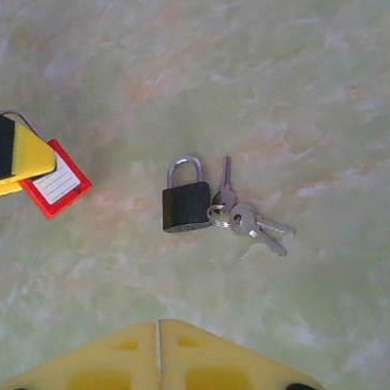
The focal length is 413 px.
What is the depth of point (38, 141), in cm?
27.8
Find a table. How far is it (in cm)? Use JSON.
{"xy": [359, 84], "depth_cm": 24.4}
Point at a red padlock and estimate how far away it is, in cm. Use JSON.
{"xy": [60, 180], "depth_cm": 29.1}
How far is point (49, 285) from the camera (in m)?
0.32
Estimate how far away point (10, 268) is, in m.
0.34
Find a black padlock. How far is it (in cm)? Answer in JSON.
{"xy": [185, 205], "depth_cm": 26.4}
